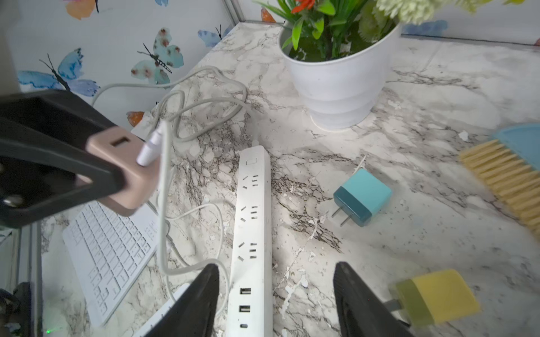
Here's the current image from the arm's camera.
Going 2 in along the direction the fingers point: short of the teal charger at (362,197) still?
yes
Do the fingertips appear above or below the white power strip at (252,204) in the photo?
In the photo, the fingertips are below the white power strip at (252,204).
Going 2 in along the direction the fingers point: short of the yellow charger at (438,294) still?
no
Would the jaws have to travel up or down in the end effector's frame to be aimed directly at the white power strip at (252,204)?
To aim directly at the white power strip at (252,204), the end effector must shift, in its own frame, down.
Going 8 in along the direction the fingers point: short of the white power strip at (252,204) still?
no
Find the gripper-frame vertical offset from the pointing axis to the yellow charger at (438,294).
The up/down offset of the yellow charger at (438,294) from the tool axis, in the gripper's frame, is 5.0 cm down.
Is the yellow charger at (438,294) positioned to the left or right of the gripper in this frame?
Right for the yellow charger at (438,294).
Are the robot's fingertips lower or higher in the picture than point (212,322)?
In the picture, the robot's fingertips appear higher than point (212,322).
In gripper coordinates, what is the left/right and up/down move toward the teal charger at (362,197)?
The sideways and vertical offset from the gripper's axis to the teal charger at (362,197) is 9.4 cm right and 2.7 cm down.
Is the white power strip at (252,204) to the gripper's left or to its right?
It's left for the white power strip at (252,204).
